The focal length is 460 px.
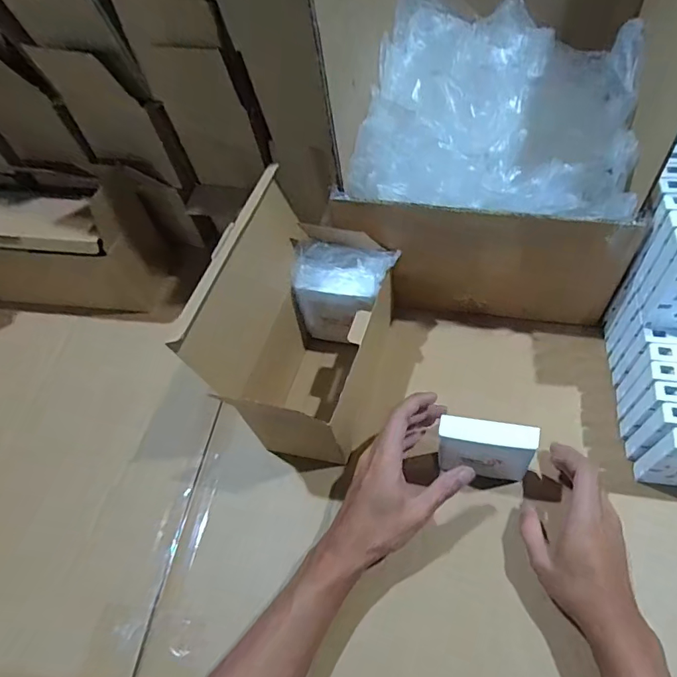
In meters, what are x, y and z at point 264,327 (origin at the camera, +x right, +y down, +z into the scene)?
(-0.064, -0.006, 0.460)

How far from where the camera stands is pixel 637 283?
1.420ft

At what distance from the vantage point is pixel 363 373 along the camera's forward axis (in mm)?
517

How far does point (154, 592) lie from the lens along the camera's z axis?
1.383 ft

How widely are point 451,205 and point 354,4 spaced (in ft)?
0.602

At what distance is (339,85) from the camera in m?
0.436

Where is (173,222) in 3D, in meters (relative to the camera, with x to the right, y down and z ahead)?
(-0.194, -0.135, 0.639)

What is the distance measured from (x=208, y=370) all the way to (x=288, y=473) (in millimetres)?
143

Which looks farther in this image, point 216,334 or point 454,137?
point 454,137

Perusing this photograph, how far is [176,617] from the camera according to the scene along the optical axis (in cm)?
40.5

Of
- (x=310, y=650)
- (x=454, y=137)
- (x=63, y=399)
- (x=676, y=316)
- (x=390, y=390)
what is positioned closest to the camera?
(x=310, y=650)

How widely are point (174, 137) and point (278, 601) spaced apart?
493 mm

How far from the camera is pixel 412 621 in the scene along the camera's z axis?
0.375 metres

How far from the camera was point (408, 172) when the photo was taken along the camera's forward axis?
1.545ft

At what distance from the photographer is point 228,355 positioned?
1.391ft

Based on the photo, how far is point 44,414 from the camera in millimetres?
582

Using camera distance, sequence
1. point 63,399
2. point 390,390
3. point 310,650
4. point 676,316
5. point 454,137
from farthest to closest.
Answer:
point 63,399 > point 390,390 > point 454,137 > point 676,316 > point 310,650

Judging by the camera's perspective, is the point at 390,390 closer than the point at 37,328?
Yes

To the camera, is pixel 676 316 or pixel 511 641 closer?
pixel 511 641

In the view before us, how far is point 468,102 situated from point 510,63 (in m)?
0.098

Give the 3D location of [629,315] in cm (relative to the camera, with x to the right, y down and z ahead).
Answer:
(30.4, -2.3, 44.3)

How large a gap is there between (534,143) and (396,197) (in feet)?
0.504

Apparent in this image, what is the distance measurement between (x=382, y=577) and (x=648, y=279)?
378mm
